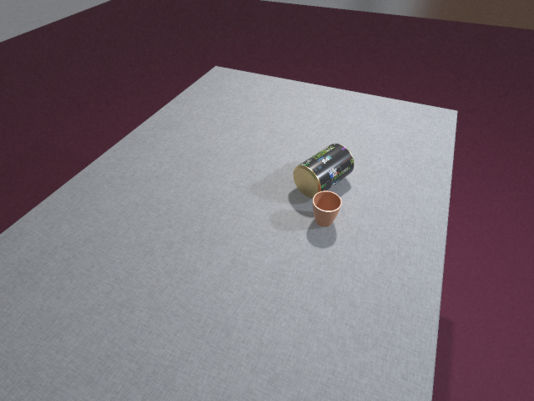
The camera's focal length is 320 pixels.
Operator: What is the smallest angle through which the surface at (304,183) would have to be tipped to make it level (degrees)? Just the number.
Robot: 90
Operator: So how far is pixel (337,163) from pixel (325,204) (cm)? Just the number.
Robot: 8.5
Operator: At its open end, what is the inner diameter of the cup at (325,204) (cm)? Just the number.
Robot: 4.8
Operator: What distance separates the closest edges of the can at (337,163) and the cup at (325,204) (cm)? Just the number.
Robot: 1.5
